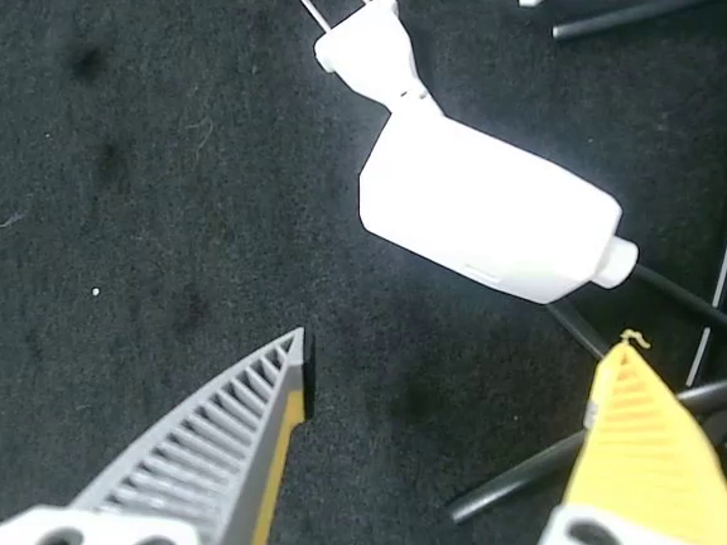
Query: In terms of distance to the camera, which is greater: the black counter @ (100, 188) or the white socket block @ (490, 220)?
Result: black counter
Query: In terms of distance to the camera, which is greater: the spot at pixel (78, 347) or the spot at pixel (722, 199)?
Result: spot at pixel (78, 347)
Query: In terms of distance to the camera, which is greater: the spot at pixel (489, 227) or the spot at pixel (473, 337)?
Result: spot at pixel (473, 337)
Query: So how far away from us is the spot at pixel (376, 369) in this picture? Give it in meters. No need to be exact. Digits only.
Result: 0.15
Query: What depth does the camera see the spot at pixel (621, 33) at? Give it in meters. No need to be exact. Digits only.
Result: 0.14
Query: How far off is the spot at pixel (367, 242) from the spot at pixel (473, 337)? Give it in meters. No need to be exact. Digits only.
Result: 0.04
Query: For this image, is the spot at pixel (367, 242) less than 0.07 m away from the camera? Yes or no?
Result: No
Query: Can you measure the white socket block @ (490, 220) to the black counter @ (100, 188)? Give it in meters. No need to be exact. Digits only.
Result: 0.13
